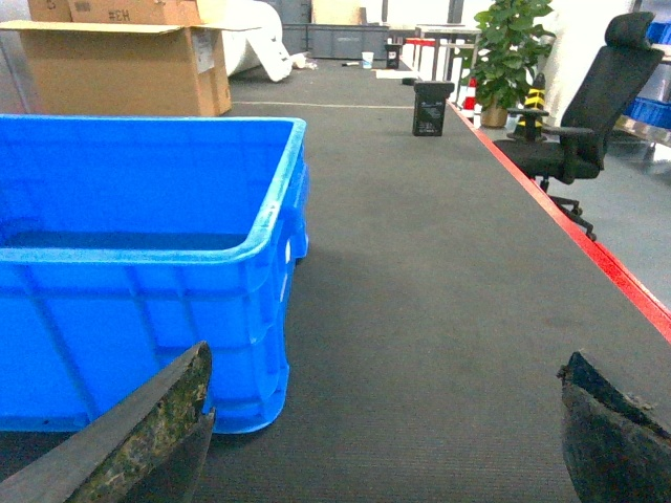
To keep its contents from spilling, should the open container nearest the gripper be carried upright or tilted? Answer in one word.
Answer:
Upright
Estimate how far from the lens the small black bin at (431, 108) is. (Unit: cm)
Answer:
110 centimetres.
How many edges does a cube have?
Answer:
A cube has twelve edges.
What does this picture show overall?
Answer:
An open blue plastic bin sits on a dark surface in front of a gripper, with a cardboard box, a black office chair and a leafy green plant in the background.
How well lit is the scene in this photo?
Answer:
It is brightly and fairly evenly lit.
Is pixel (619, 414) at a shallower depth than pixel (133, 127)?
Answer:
Yes.
